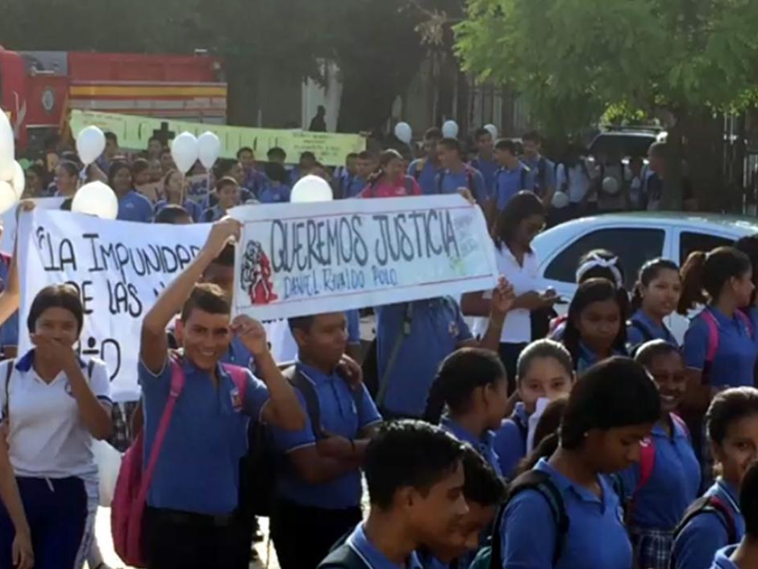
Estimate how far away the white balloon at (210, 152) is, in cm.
1712.5
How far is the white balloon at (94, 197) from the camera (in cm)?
988.3
